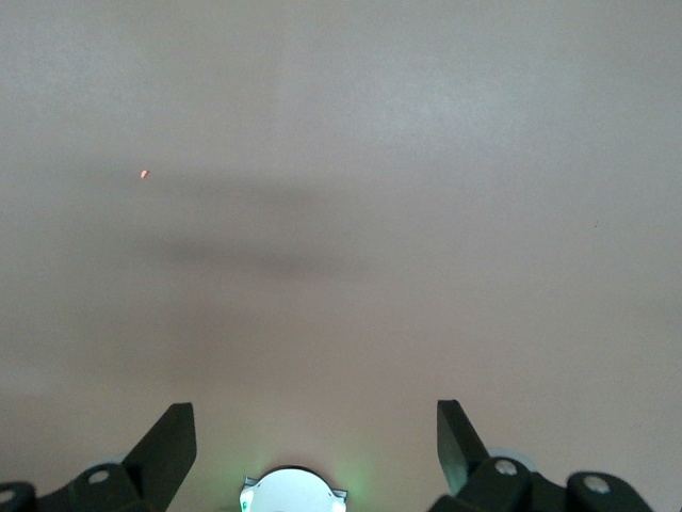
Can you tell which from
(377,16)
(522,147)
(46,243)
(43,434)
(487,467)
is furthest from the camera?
(43,434)

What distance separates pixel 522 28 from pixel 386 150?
0.757ft

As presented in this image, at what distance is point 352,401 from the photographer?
0.693m

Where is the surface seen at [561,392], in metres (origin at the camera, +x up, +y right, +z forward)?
(-0.221, 0.357, 0.672)

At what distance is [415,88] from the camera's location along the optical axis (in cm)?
55.2

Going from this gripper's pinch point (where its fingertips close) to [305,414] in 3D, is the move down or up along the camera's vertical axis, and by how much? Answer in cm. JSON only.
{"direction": "down", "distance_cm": 20.8}

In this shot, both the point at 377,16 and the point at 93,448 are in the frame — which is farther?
the point at 93,448

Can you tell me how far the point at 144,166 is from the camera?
59.5 cm

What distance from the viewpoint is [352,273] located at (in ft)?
2.064

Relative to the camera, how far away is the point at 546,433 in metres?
0.696

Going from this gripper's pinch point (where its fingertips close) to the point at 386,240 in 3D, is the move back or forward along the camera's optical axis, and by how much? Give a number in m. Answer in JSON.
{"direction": "forward", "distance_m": 0.449}

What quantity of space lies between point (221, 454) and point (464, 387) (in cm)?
44.4

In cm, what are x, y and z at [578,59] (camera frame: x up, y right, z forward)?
(26.0, 30.7, 53.4)

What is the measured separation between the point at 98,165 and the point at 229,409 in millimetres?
439

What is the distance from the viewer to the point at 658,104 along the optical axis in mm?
546

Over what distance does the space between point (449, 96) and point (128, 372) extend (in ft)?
2.191

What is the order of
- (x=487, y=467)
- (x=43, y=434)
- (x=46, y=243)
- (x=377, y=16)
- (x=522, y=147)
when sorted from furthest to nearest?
(x=43, y=434) → (x=46, y=243) → (x=522, y=147) → (x=377, y=16) → (x=487, y=467)

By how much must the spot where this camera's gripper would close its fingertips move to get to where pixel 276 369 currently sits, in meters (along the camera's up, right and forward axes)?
(-0.125, -0.100, 0.517)

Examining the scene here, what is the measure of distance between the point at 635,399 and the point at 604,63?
0.524 m

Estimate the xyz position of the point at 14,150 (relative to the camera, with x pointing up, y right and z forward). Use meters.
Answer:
(0.155, -0.479, 0.595)

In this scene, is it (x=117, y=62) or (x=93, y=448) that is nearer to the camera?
(x=117, y=62)

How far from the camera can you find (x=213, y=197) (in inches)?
23.78

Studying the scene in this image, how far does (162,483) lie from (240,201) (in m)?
0.512

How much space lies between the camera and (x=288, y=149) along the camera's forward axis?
1.905 ft

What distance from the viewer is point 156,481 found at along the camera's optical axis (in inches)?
4.71

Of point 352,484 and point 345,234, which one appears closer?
point 345,234

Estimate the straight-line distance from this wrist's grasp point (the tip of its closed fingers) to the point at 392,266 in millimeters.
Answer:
470
